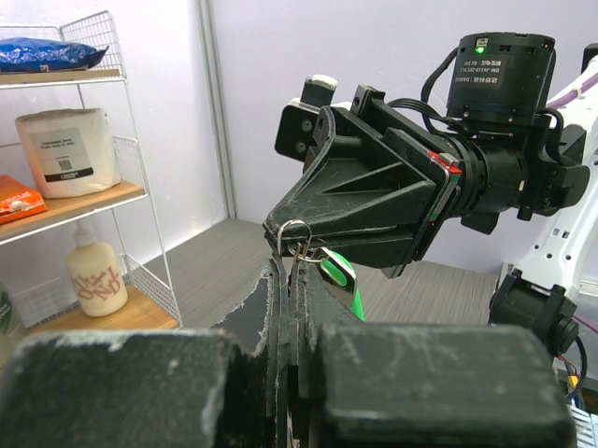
(1) If the bottle located at [94, 271] were picked up and set down right beside the green key located at [342, 275], would it have moved mostly toward the camera or away from the camera?
Solution: toward the camera
(2) For the bottle located at [94, 271] to be kept by the crop, which half of the frame should be trimmed off, left or right?
Solution: right
(3) If the bottle located at [94, 271] were moved halfway toward the green key located at [342, 275], would it then be right of the green key located at [342, 275] in the camera's view?
Solution: no
(4) Would the lens need a longer focus distance for the green key located at [342, 275] than for the bottle located at [94, 271]?
Solution: no
